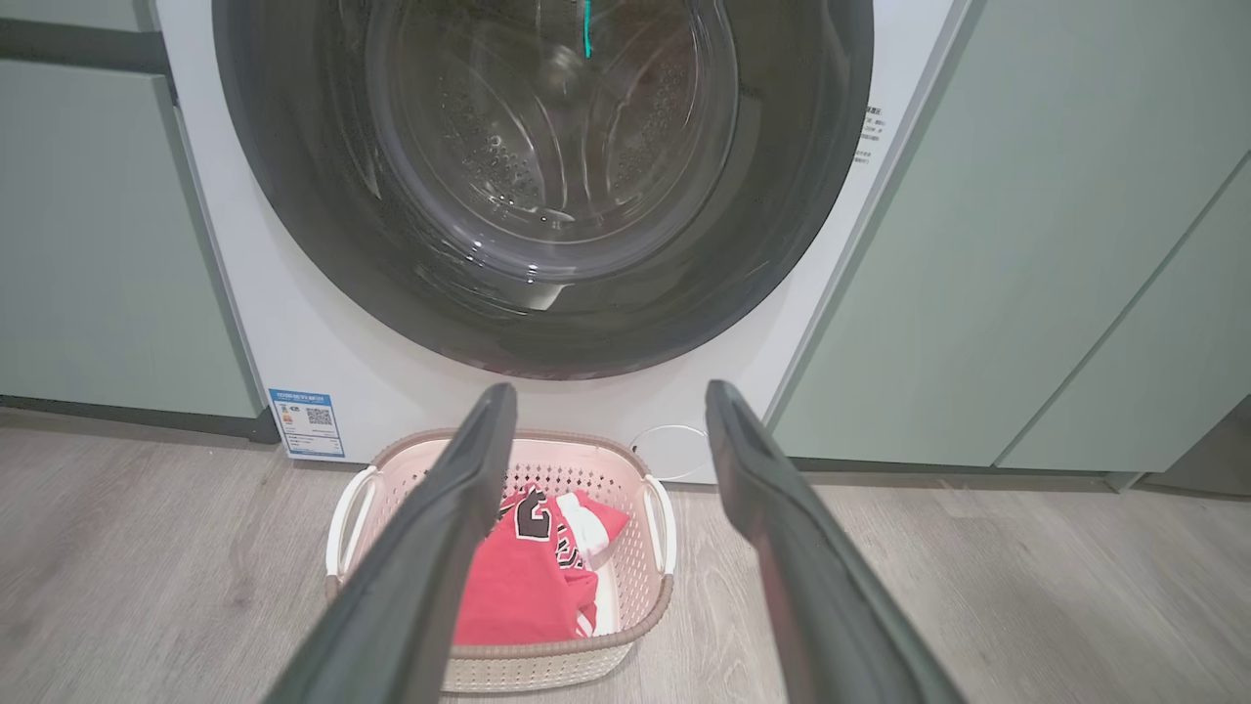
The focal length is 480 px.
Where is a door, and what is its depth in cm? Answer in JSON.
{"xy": [782, 243], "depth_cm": 43.7}
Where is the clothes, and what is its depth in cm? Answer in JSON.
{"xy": [518, 588], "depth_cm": 44.1}
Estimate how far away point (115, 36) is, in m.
0.343
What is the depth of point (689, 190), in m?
0.445
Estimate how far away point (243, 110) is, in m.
0.340
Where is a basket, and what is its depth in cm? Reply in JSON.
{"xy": [665, 577], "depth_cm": 43.9}
